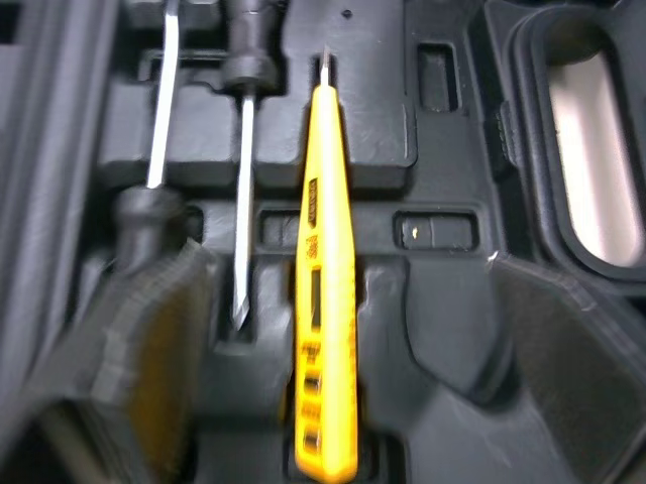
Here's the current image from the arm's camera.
Question: depth check: the point at 456,249 vs the point at 343,366, which is farther
Answer: the point at 456,249

Question: i need the depth for the point at 353,113
Answer: 5.0 in

Question: The point at 353,113 and the point at 386,419: distance?
Answer: 3.6 in

Question: Range to the point at 439,395?
Answer: 4.1 in

